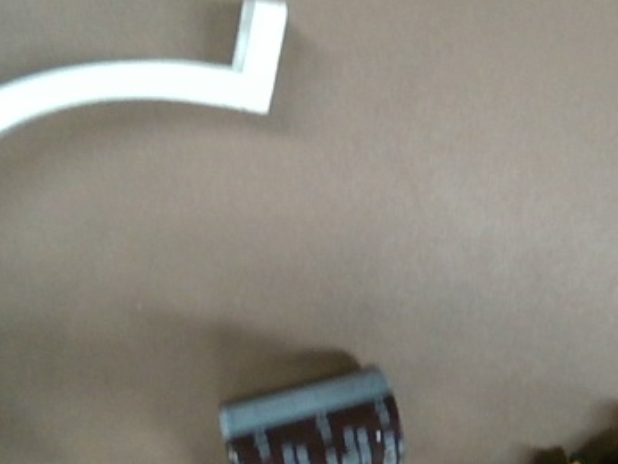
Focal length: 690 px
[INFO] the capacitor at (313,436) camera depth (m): 0.185
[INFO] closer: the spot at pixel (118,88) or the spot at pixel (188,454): spot at pixel (118,88)
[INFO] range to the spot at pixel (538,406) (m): 0.221
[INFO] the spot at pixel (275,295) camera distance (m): 0.198
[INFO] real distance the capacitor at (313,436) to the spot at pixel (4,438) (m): 0.079
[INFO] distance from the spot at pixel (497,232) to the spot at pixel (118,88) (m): 0.115
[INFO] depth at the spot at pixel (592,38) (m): 0.206
